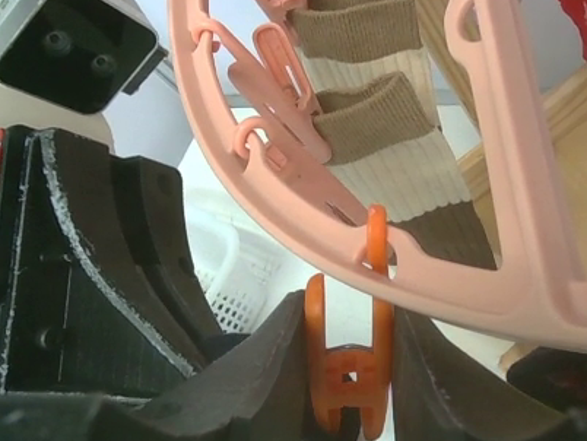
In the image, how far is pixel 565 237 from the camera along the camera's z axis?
0.11m

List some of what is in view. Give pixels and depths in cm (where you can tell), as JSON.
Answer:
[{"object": "pink ring", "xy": [511, 177]}, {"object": "brown-and-white striped sock", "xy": [380, 104], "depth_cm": 23.8}]

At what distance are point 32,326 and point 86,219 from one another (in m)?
0.03

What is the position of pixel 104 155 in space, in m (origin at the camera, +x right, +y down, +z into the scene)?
(-0.060, -0.021, 0.197)

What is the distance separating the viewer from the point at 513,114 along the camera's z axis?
0.375ft

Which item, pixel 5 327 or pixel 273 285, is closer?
pixel 5 327

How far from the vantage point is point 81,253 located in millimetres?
174

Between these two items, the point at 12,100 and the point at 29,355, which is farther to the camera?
the point at 12,100

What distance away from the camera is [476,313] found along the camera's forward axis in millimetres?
112

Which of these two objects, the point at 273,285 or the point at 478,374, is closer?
the point at 478,374

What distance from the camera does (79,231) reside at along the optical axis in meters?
0.18

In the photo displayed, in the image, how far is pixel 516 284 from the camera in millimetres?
110

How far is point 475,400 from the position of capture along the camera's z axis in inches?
3.07

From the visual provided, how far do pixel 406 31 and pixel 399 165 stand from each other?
58mm

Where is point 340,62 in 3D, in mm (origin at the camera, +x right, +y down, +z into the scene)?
(21, -66, 241)

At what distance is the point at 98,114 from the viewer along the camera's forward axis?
225mm

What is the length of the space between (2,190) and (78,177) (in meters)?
0.02

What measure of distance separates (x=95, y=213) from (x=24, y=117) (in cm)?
5.1
